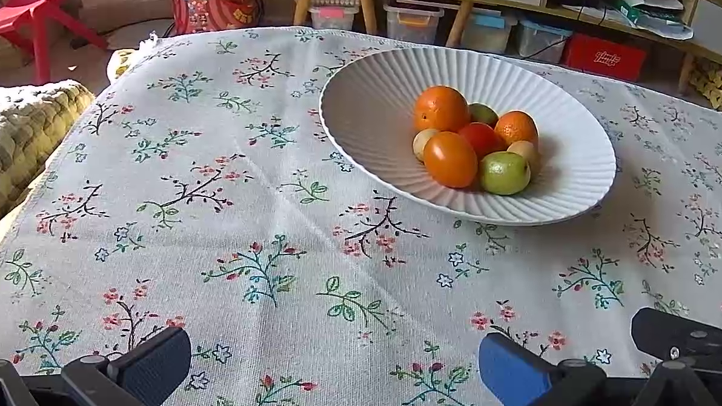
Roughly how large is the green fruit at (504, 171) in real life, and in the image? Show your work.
Actual size ≈ 2.6 cm
Opposite edges: (504, 151), (504, 195)
Apparent size = 195 - 151 = 44 px
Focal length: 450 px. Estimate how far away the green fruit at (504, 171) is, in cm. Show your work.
Distance from the camera = focal length * actual size / apparent size = 450 * 2.6 / 44 = 26.6 cm
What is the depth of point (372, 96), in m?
0.323
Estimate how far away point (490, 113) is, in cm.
31.2
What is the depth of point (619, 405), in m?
0.080
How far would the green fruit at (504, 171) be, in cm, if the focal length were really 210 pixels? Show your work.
Distance from the camera = focal length * actual size / apparent size = 210 * 2.6 / 44 = 12.4 cm
